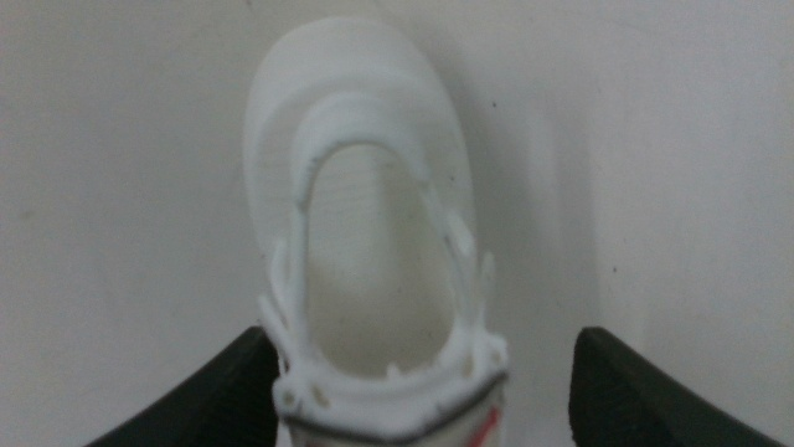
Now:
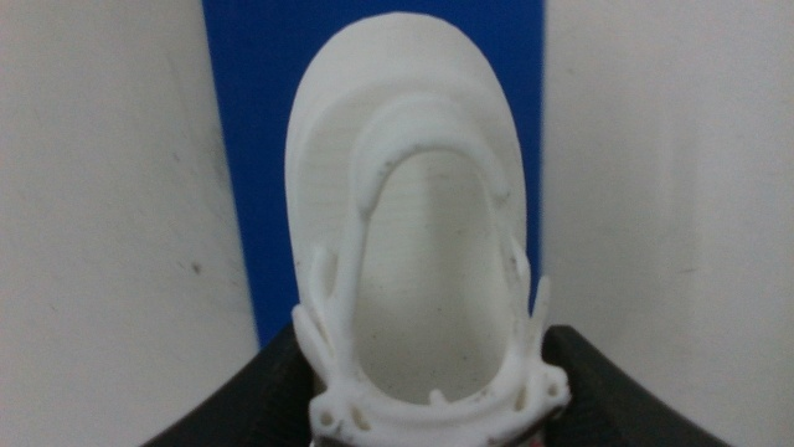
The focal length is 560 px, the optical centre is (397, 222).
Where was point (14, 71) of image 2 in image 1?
out of view
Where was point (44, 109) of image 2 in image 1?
out of view
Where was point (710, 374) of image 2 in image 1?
out of view
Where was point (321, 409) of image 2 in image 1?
moved
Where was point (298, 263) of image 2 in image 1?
moved
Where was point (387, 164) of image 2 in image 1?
moved
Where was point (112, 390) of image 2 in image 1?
out of view
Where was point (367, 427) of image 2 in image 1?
moved
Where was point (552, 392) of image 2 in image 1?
on the gripper
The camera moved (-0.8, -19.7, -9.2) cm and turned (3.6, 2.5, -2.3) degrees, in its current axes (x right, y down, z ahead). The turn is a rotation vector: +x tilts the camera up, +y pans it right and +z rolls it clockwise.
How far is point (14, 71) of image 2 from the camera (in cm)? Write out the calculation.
In image 1: out of view, so can't triangulate
Depth ≈ 16.1 cm
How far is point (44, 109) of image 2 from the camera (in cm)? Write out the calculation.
In image 1: out of view, so can't triangulate
Depth ≈ 16.5 cm
